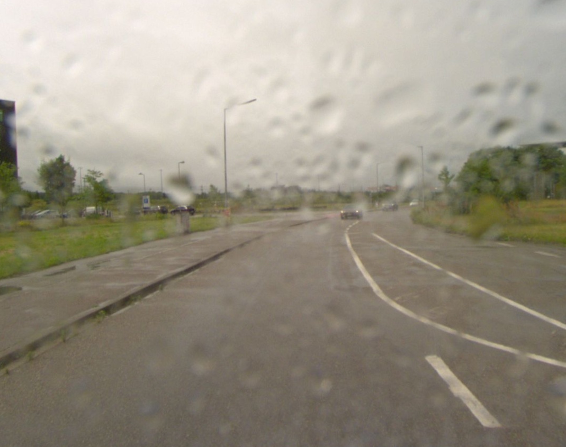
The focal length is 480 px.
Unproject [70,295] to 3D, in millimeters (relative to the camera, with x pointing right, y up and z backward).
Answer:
(-3848, -1300, -8842)

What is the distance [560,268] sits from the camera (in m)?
12.1

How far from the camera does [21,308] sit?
25.8 feet

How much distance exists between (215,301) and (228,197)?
26.3 meters

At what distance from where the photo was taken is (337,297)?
889 cm

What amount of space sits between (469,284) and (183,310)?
5870 millimetres

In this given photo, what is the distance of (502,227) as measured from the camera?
23.5 metres

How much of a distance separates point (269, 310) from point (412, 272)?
17.4 feet

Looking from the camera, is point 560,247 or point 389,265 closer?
point 389,265

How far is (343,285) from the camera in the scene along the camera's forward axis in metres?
10.1

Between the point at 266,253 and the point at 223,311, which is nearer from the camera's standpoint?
the point at 223,311

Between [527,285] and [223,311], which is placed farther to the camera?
[527,285]

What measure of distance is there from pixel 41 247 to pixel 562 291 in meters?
18.3

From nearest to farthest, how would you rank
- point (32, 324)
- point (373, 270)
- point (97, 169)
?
point (32, 324) → point (373, 270) → point (97, 169)

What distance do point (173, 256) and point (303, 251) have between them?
4.60 m

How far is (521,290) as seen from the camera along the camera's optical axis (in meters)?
9.40

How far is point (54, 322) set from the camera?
682 centimetres

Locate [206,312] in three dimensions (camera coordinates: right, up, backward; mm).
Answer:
(-1187, -1399, -7632)

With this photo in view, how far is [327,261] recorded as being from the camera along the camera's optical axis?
14333mm

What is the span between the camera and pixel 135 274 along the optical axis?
1134 centimetres

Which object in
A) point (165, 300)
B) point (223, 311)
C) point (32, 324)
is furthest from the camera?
point (165, 300)

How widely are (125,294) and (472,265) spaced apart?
900 centimetres

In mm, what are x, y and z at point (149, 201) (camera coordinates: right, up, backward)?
(-17608, 2902, -64098)
